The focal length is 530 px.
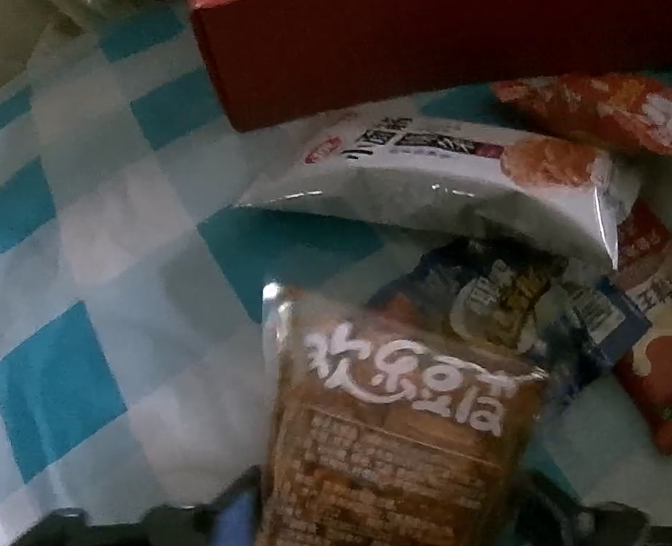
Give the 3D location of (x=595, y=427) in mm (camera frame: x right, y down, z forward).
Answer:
(80, 46, 144)

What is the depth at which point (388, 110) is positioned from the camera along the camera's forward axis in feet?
0.729

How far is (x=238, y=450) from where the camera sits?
153 millimetres

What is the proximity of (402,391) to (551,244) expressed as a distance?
0.066 m

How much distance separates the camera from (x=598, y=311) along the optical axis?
153 mm

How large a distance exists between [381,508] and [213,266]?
0.111 meters

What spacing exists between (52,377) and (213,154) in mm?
113

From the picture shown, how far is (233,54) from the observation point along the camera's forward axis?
0.189 metres

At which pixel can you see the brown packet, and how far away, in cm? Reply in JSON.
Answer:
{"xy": [390, 466], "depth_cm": 11.7}

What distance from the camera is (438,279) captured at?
169 mm

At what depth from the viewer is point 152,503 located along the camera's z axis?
147mm

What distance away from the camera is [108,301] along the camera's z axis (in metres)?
0.189

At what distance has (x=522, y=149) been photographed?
0.160m

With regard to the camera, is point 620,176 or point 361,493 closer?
point 361,493

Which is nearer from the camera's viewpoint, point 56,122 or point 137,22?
point 56,122

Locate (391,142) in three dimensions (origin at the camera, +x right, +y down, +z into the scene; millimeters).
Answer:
(18, -44, 175)

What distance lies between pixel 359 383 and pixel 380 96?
0.143m

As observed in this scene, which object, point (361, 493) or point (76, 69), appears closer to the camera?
point (361, 493)
